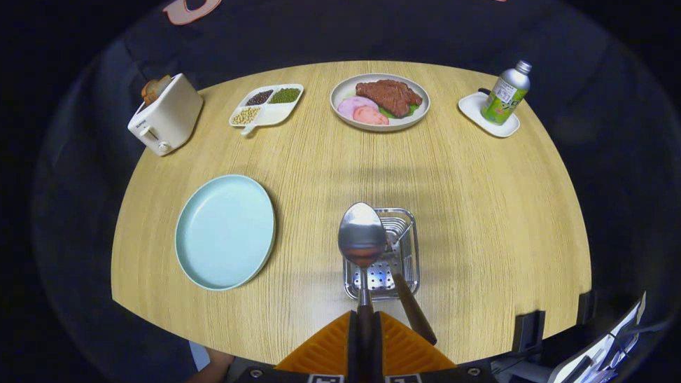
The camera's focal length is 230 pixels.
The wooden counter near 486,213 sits 31 cm from the camera.
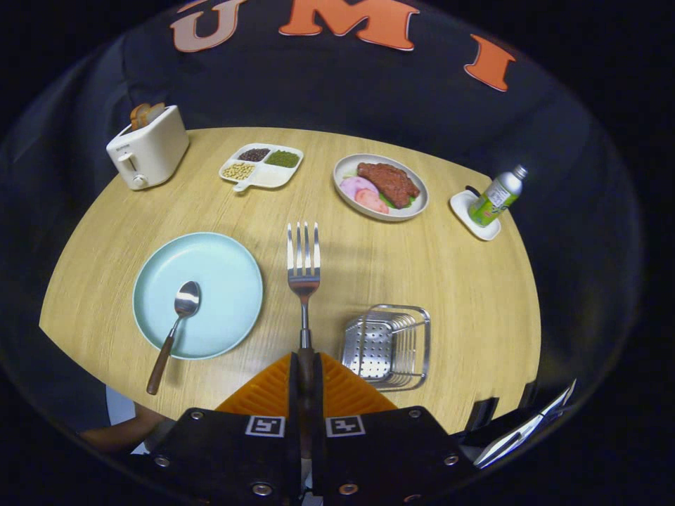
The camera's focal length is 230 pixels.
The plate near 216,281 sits 30 cm from the camera.
